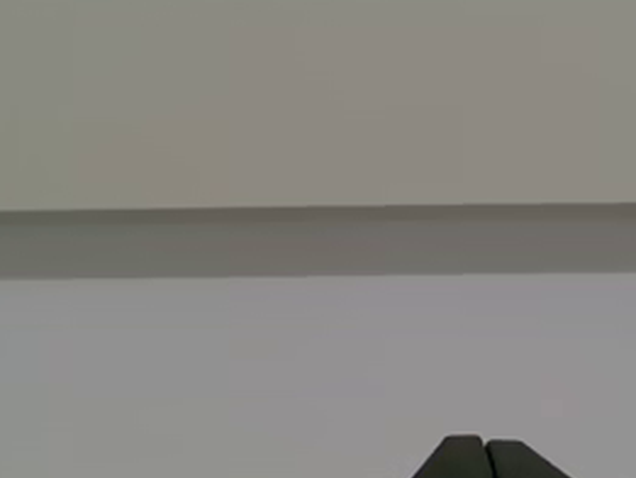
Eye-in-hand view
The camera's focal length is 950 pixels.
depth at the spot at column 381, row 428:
552 mm.
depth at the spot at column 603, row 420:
537 mm.
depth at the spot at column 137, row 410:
564 mm.
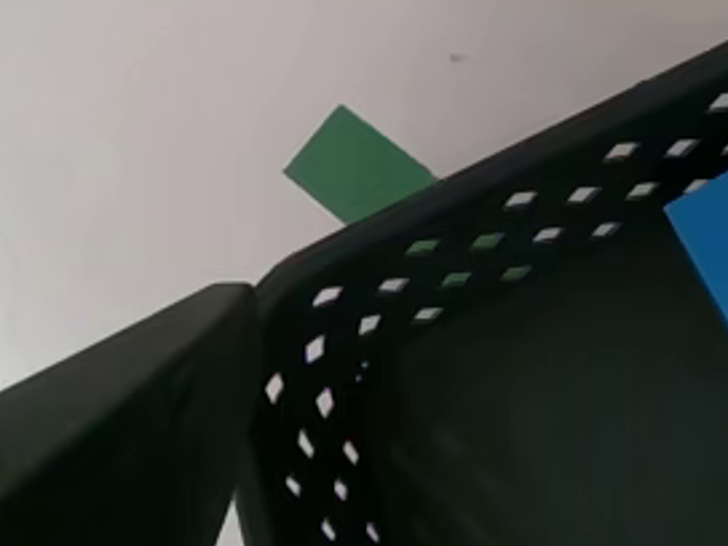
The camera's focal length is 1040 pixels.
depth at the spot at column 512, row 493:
253 mm.
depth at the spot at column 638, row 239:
255 mm.
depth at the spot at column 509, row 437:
256 mm.
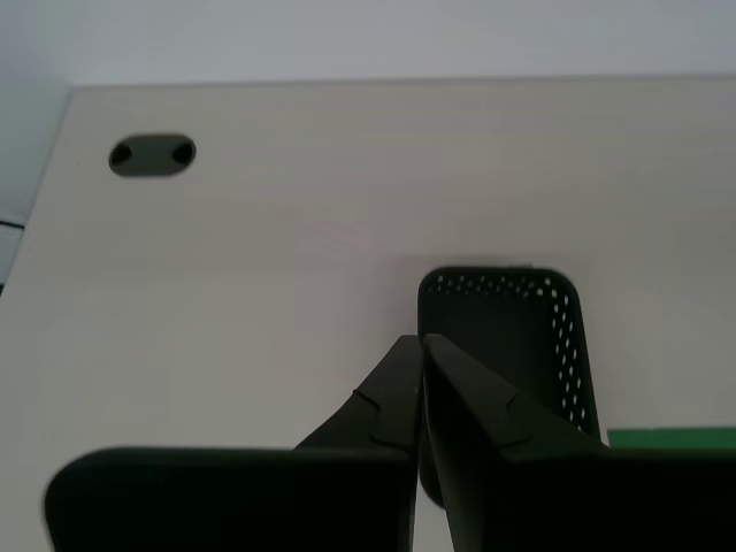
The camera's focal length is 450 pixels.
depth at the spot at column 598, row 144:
511 mm.
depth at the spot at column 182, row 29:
486 mm.
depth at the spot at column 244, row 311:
444 mm.
